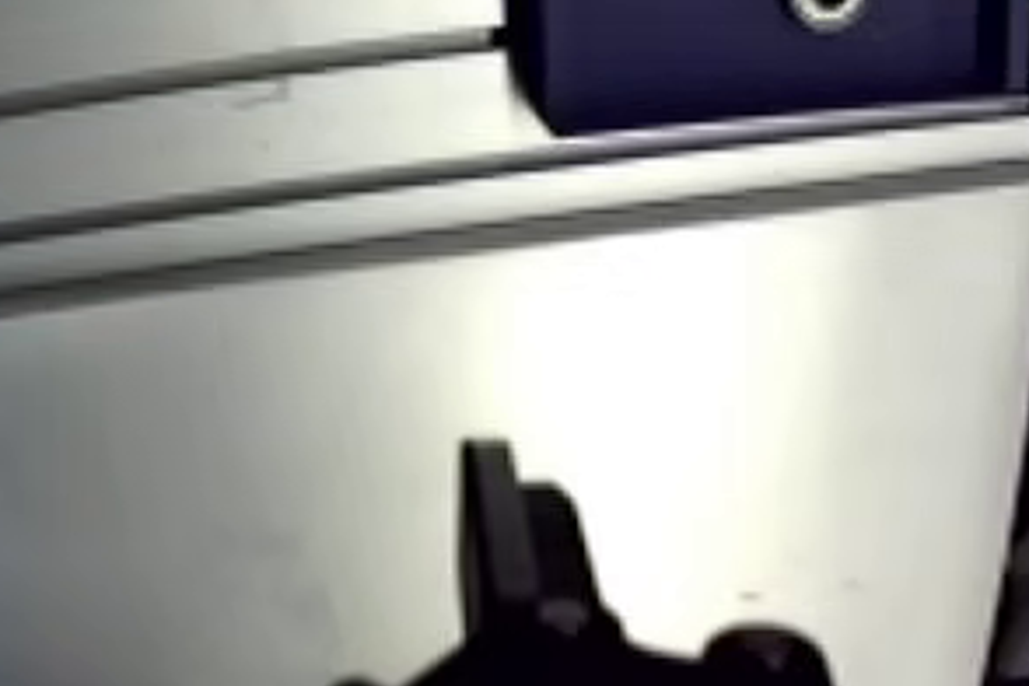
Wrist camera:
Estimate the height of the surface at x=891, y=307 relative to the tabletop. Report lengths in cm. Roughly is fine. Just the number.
0

